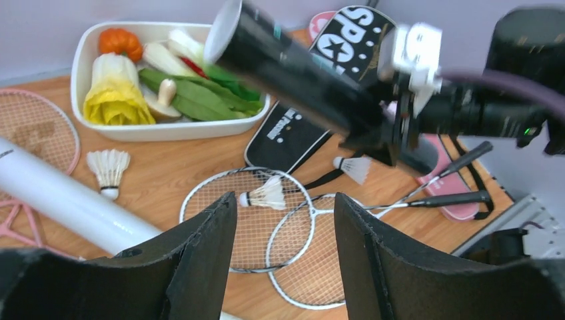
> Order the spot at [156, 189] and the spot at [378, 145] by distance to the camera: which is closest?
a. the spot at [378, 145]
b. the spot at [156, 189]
a. the spot at [378, 145]
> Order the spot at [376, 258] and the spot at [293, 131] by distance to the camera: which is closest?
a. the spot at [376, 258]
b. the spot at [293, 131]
a. the spot at [376, 258]
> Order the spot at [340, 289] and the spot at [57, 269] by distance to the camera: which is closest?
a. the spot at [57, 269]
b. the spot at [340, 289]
a. the spot at [57, 269]
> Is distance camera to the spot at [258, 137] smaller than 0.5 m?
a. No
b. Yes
a. No
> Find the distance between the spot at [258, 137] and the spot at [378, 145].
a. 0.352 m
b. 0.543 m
a. 0.352 m
